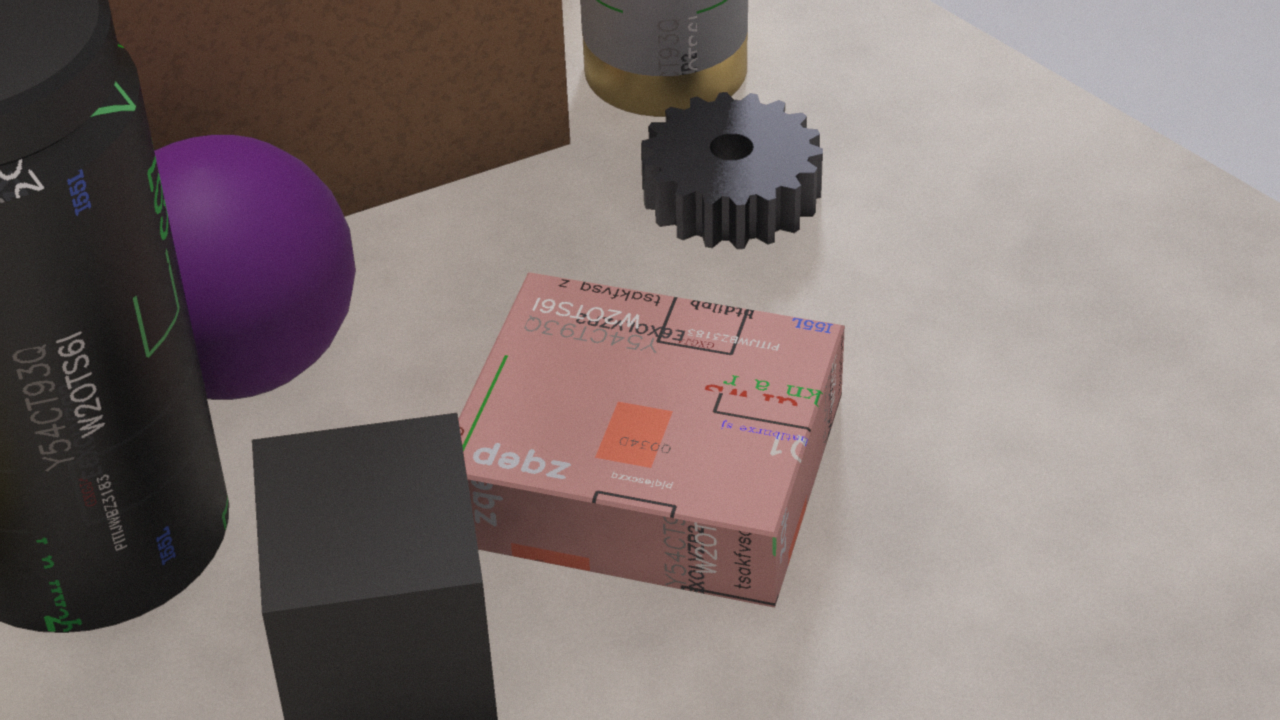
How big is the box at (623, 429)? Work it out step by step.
Physical span ≈ 8.7 cm
Opposite edges: (468, 399), (818, 468)
Span in the image = √((818 - 468)² + (468 - 399)²) = 357 px
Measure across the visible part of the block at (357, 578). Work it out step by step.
Physical span ≈ 4.6 cm
Opposite edges: (260, 590), (480, 565)
Span in the image = √((480 - 260)² + (590 - 565)²) = 221 px
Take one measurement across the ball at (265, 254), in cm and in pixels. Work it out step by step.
Physical span ≈ 6.2 cm
Opposite edges: (240, 136), (292, 379)
Span in the image = √((292 - 240)² + (379 - 136)²) = 249 px
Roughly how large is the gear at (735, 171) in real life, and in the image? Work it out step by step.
Physical span ≈ 5.0 cm
Opposite edges: (642, 171), (821, 171)
Span in the image = 821 - 642 = 179 px
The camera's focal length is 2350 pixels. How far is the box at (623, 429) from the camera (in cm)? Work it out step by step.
Depth = focal length × physical span / span in the image = 2350 × 8.7 / 357 = 57.3 cm
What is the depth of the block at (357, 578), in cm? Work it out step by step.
Depth = focal length × physical span / span in the image = 2350 × 4.6 / 221 = 48.9 cm
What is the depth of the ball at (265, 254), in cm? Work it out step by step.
Depth = focal length × physical span / span in the image = 2350 × 6.2 / 249 = 58.5 cm
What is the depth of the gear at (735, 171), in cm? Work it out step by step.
Depth = focal length × physical span / span in the image = 2350 × 5.0 / 179 = 65.6 cm
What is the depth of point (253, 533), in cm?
58.0
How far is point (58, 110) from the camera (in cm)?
46.3
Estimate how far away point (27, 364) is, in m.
0.493
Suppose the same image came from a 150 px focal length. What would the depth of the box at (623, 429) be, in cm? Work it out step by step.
Depth = focal length × physical span / span in the image = 150 × 8.7 / 357 = 3.7 cm
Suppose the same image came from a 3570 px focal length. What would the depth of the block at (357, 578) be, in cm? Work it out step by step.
Depth = focal length × physical span / span in the image = 3570 × 4.6 / 221 = 74.3 cm
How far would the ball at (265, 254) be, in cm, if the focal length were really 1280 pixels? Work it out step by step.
Depth = focal length × physical span / span in the image = 1280 × 6.2 / 249 = 31.9 cm
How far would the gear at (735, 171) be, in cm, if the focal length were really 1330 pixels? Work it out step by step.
Depth = focal length × physical span / span in the image = 1330 × 5.0 / 179 = 37.2 cm
